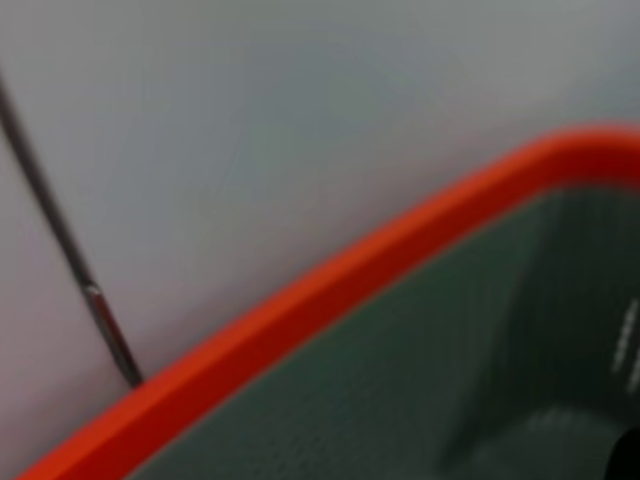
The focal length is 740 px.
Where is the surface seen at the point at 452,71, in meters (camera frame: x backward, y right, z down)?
(-0.298, 0.052, -0.067)

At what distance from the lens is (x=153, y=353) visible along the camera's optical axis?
27.9cm

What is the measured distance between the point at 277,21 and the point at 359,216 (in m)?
0.100

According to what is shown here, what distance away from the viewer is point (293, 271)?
30.4 cm

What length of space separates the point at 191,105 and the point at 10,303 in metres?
0.083

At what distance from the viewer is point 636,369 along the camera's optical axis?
365mm

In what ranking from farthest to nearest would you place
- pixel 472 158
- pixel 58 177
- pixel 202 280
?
1. pixel 472 158
2. pixel 202 280
3. pixel 58 177

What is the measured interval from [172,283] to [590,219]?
0.601 ft

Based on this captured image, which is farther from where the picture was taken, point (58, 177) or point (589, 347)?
point (589, 347)

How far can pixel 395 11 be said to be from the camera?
26.3 cm

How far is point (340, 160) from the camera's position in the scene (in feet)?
0.934

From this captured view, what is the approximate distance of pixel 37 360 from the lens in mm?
248

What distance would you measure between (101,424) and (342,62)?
5.73 inches

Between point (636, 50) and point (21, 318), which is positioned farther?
point (636, 50)

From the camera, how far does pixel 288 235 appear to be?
0.953 feet

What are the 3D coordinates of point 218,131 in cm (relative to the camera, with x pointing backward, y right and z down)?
(-24.4, -3.3, -3.5)

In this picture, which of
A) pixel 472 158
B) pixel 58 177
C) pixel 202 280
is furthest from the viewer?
pixel 472 158

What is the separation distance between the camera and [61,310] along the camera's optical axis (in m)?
0.244

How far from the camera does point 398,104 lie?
28.9 centimetres

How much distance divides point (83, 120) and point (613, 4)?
0.819 feet

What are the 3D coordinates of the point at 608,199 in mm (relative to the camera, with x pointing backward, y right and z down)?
(-321, 124, -17)

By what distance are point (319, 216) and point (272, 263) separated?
0.086ft

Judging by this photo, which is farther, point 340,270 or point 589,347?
point 589,347
